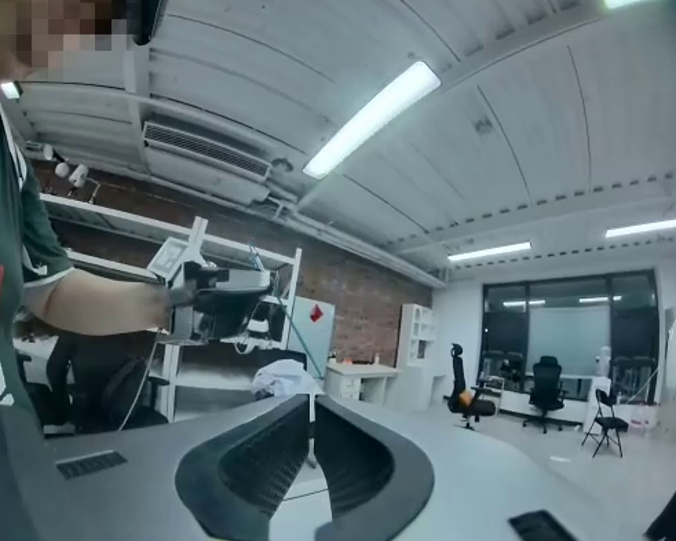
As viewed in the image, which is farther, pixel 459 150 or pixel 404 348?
pixel 404 348

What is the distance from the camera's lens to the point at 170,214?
2.03 m

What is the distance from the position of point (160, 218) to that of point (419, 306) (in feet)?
14.58

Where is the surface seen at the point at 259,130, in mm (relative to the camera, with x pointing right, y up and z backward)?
(-730, 1393, -1782)

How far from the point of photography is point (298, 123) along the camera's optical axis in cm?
170.5

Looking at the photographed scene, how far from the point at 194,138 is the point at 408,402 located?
464.2 centimetres

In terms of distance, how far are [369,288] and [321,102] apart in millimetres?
2886

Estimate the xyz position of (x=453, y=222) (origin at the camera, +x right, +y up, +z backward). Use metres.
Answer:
(1.706, 0.729, -2.920)

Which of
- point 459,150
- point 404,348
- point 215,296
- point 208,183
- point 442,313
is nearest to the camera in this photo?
point 215,296

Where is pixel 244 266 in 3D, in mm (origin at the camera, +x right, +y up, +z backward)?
(-1142, 65, -2408)

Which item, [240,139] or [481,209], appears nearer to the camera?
[240,139]

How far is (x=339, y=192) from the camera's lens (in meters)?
2.69

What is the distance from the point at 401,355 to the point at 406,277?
5.431ft

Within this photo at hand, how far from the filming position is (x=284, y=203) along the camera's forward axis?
95.60 inches

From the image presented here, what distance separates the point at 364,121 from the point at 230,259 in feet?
6.55

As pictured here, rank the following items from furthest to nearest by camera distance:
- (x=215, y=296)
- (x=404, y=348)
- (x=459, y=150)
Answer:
(x=404, y=348), (x=459, y=150), (x=215, y=296)

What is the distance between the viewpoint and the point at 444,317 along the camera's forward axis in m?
4.64

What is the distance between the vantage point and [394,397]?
2.97 metres

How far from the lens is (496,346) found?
3.70 meters

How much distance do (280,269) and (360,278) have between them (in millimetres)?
1542

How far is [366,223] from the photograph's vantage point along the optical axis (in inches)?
133.33

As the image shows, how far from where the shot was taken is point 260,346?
5.826 feet

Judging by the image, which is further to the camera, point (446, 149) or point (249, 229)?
point (249, 229)
